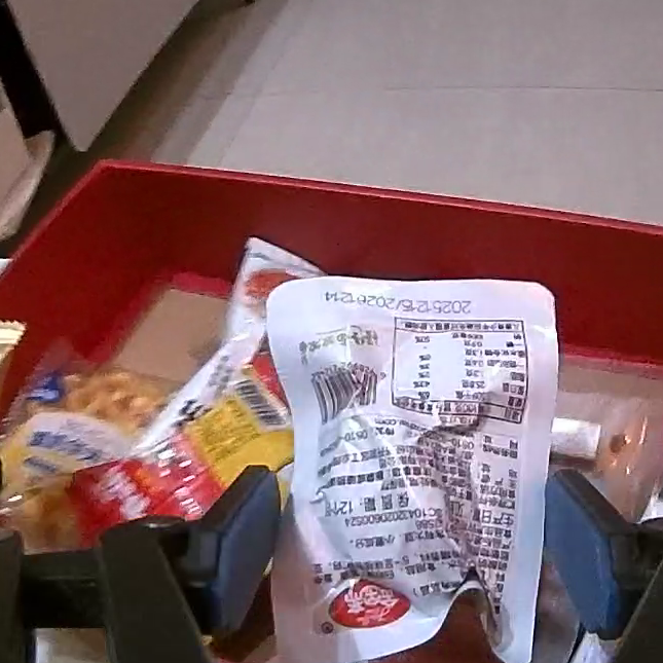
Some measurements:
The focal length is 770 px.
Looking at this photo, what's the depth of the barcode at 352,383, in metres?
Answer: 0.145
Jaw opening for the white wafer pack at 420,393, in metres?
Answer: 0.048
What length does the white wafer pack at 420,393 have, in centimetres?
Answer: 7.1
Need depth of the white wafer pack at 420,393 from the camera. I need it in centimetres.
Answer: 14.3
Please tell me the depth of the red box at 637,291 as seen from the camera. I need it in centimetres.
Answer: 27.3
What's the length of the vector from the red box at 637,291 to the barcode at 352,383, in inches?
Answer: 6.3
